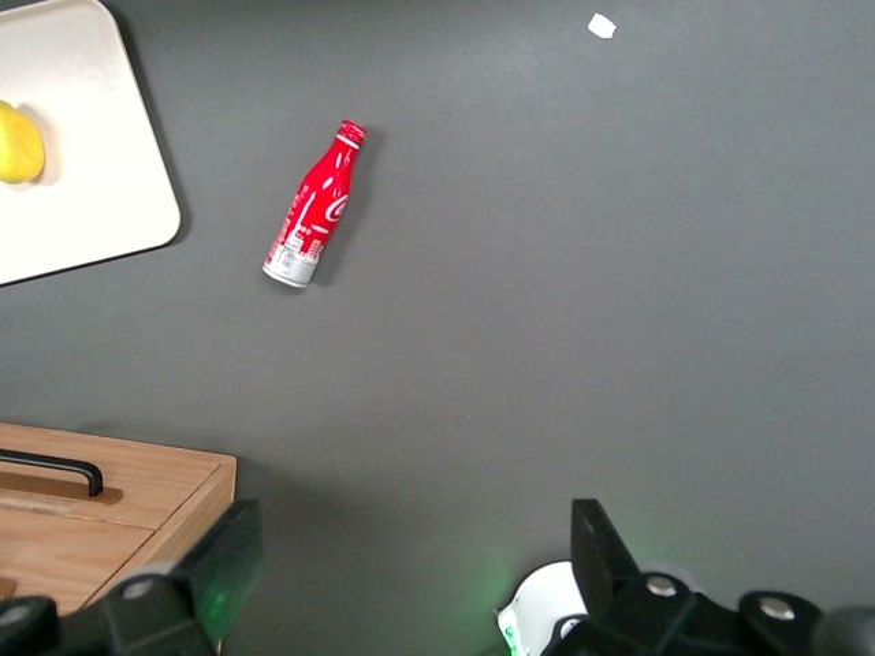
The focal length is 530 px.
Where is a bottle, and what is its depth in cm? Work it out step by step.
Location: (323, 192)
Edge pixels: (282, 282), (355, 125)
Apparent size = sqrt((355 - 282)^2 + (282 - 125)^2) = 173 px
Real size ≈ 18.5 cm
Depth = focal length * real size / apparent size = 530 * 18.5 / 173 = 56.7 cm
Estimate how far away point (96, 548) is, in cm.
45.6
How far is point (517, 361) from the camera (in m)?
0.625
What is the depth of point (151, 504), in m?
0.524
